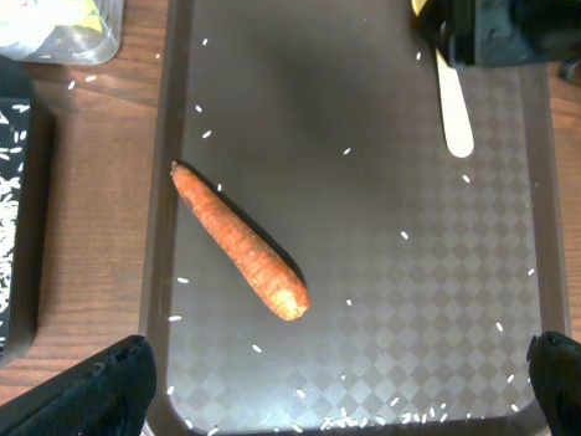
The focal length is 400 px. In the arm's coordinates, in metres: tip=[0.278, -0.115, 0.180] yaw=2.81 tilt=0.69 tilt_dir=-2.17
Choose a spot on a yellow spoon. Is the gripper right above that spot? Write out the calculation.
Yellow spoon: at (458, 137)
Spot straight below the gripper: (281, 317)
Offset right in the picture ≈ 0.135 m
Offset up in the picture ≈ 0.137 m
Picture right, in the arm's axes = (cos(yaw), sin(yaw)) = (cos(2.81), sin(2.81)) = (-0.946, 0.326)
Picture up, in the arm's axes = (-sin(yaw), cos(yaw)) = (-0.326, -0.946)
Move = offset right · picture right + offset up · picture up = 0.135 · (-0.946, 0.326) + 0.137 · (-0.326, -0.946) = (-0.172, -0.086) m
New position = tip + move = (0.278, -0.115) + (-0.172, -0.086) = (0.106, -0.201) m
Length of the move = √((-0.172)² + (-0.086)²) = 0.192 m
Lined up (within 0.02 m)? 0.192 ≥ 0.02, so no
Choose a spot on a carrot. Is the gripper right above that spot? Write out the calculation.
Carrot: at (274, 281)
Spot straight below the gripper: (281, 317)
Offset right in the picture ≈ -0.006 m
Offset up in the picture ≈ 0.022 m
Picture right, in the arm's axes = (cos(yaw), sin(yaw)) = (cos(2.81), sin(2.81)) = (-0.946, 0.326)
Picture up, in the arm's axes = (-sin(yaw), cos(yaw)) = (-0.326, -0.946)
Move = offset right · picture right + offset up · picture up = -0.006 · (-0.946, 0.326) + 0.022 · (-0.326, -0.946) = (-0.001, -0.023) m
New position = tip + move = (0.278, -0.115) + (-0.001, -0.023) = (0.277, -0.138) m
Length of the move = √((-0.001)² + (-0.023)²) = 0.023 m
Lined up (within 0.02 m)? 0.023 ≥ 0.02, so no
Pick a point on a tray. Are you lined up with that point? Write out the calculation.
Tray: at (302, 65)
Spot straight below the gripper: (281, 317)
Offset right in the picture ≈ 0.011 m
Offset up in the picture ≈ 0.187 m
Picture right, in the arm's axes = (cos(yaw), sin(yaw)) = (cos(2.81), sin(2.81)) = (-0.946, 0.326)
Picture up, in the arm's axes = (-sin(yaw), cos(yaw)) = (-0.326, -0.946)
Move = offset right · picture right + offset up · picture up = 0.011 · (-0.946, 0.326) + 0.187 · (-0.326, -0.946) = (-0.071, -0.173) m
New position = tip + move = (0.278, -0.115) + (-0.071, -0.173) = (0.207, -0.288) m
Length of the move = √((-0.071)² + (-0.173)²) = 0.187 m
Lined up (within 0.02 m)? 0.187 ≥ 0.02, so no
